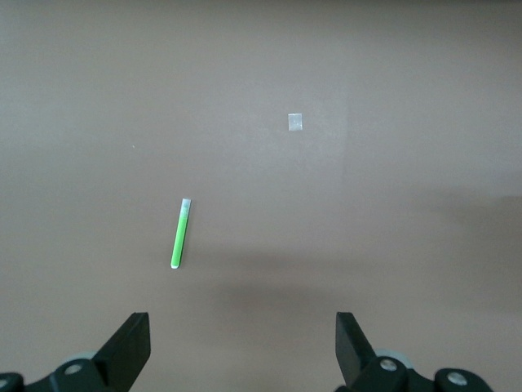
depth from camera for the green pen at <180, 233>
Use cm. Reply in plain English.
Answer:
The distance from the camera to the green pen at <180, 233> is 57.2 centimetres.
Work out how far left or right the green pen at <180, 233> is from the claw. Use cm. Reply in plain English.
Answer:
The off-center distance of the green pen at <180, 233> from the gripper centerline is 14.0 centimetres left.
